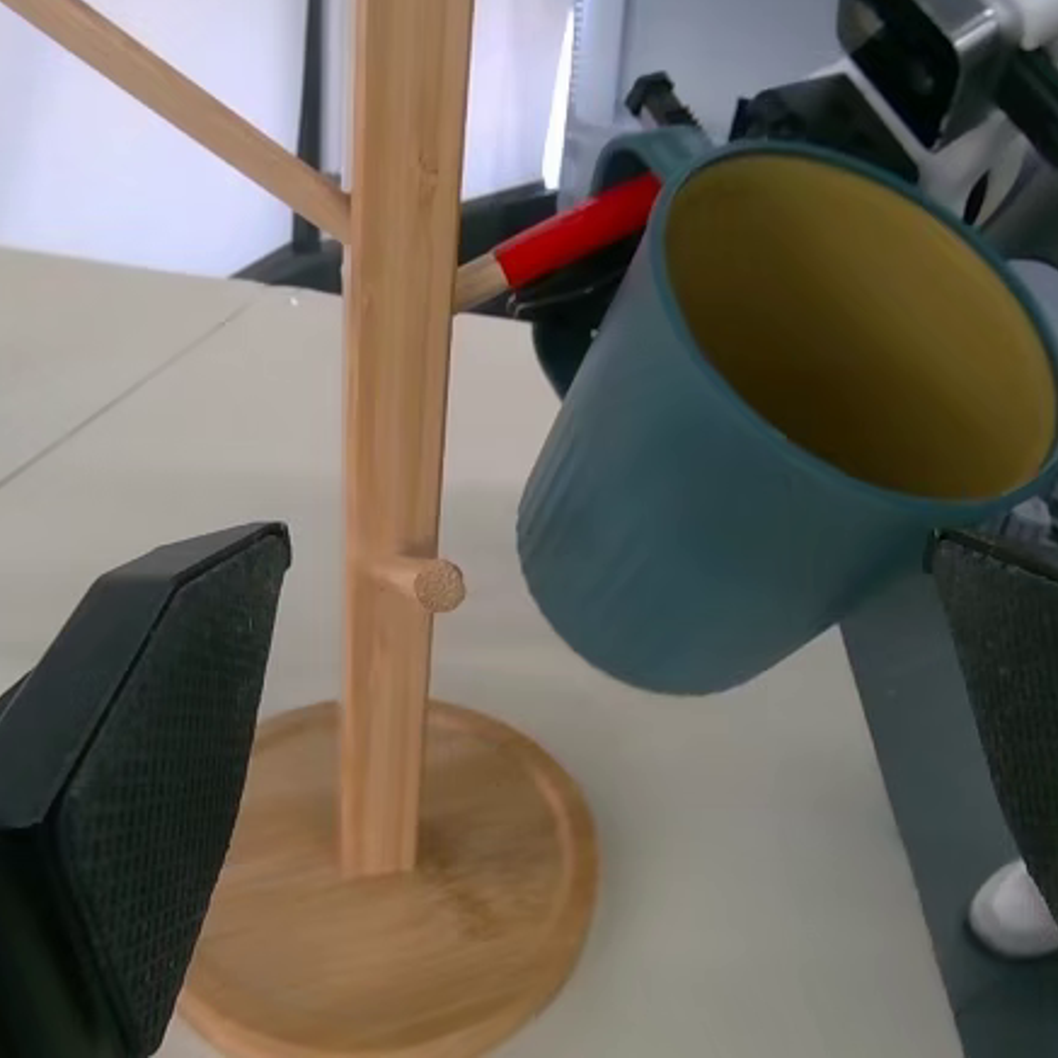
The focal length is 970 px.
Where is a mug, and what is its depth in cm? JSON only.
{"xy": [790, 483], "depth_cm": 15.0}
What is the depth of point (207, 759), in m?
0.079
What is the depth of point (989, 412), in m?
0.190
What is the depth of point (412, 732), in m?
0.245
